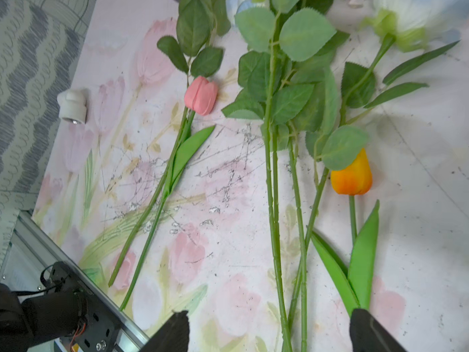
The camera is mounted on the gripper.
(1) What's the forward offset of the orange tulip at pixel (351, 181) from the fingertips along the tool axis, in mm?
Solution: approx. 119 mm
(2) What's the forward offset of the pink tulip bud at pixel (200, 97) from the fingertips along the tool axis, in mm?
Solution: approx. 241 mm
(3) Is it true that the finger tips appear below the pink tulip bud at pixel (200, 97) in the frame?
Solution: yes
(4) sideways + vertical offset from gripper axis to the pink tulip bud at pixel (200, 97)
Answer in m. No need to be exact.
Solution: 0.09 m to the left / 0.06 m up
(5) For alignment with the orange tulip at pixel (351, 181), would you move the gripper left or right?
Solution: right
